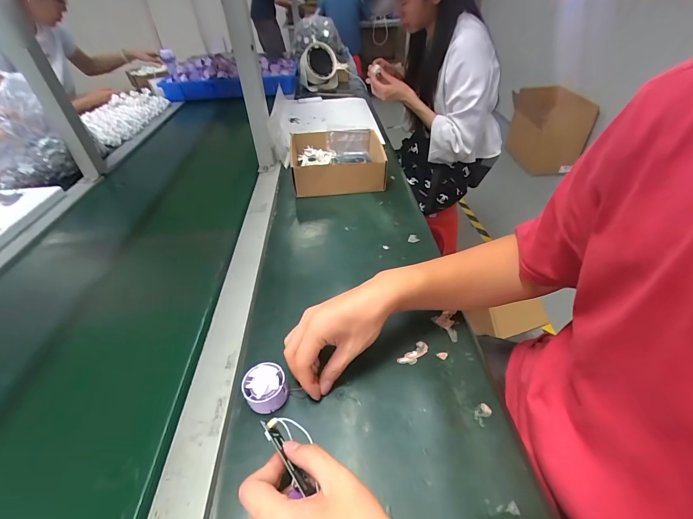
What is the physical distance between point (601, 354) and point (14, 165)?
3.512 ft

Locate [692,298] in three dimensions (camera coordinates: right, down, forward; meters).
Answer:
(0.228, 0.025, 0.216)

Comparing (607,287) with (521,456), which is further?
(521,456)

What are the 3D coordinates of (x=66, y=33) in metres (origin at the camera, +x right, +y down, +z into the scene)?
(-0.965, -0.781, 1.129)

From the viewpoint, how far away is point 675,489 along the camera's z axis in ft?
0.74

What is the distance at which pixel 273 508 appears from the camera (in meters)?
0.23

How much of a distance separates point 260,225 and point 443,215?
803 mm

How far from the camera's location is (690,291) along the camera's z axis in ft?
0.71

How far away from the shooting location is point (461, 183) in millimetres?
1104

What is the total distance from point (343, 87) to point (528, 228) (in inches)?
47.57

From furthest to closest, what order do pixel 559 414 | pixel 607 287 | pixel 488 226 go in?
1. pixel 488 226
2. pixel 559 414
3. pixel 607 287

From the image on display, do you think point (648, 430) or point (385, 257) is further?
point (385, 257)

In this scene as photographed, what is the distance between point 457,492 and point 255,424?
20.5 cm

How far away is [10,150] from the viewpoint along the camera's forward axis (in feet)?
2.32

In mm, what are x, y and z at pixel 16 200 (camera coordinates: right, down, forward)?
(-684, -123, 678)

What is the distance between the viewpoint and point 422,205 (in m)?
1.14

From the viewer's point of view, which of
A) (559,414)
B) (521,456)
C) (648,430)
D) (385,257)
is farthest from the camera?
(385,257)

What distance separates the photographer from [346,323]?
0.35 metres

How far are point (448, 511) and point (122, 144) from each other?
3.570 ft

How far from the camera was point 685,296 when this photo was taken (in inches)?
8.67

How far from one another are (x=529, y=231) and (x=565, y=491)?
271 mm

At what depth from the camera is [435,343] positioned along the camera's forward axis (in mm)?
423

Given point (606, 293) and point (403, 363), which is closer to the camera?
point (606, 293)
